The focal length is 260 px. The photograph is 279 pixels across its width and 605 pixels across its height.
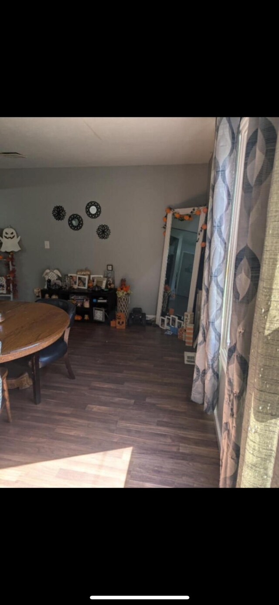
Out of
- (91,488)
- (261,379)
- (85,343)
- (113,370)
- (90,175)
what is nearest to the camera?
(261,379)

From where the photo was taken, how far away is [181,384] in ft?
8.17

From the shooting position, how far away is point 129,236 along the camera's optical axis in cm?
415

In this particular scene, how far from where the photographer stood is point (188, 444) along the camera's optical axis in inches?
69.0

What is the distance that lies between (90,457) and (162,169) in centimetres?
373

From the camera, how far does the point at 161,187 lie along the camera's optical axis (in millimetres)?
3887

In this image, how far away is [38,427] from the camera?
1.91 metres

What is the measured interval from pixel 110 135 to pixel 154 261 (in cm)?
192

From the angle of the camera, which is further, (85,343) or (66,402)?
(85,343)

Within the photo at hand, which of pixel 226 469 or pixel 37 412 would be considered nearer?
pixel 226 469

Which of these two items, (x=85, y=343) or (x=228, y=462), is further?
(x=85, y=343)

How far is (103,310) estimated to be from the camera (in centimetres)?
411

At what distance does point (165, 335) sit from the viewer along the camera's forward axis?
3.79 metres

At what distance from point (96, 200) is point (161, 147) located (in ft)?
4.88

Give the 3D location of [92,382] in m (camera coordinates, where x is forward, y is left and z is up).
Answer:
(2.50, 0.45, -0.77)

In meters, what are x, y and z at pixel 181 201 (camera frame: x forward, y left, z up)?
(3.87, -0.62, 1.50)

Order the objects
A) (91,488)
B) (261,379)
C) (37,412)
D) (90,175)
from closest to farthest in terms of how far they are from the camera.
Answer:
(261,379)
(91,488)
(37,412)
(90,175)

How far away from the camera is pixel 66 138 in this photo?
279 cm

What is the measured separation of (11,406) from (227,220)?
87.3 inches

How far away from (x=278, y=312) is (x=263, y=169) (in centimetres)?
41

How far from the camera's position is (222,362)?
1.91 metres

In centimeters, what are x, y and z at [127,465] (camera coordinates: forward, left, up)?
(158, 8, -99)

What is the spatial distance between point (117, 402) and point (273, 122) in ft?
6.85
